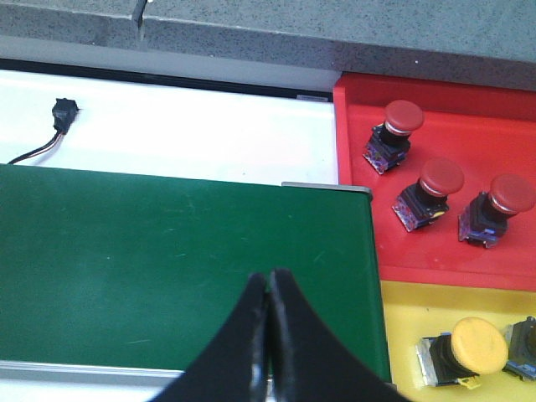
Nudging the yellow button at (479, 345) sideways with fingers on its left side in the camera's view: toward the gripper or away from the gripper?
away from the gripper
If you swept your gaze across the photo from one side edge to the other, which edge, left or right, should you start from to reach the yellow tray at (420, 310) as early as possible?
right
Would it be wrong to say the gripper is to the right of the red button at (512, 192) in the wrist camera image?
yes
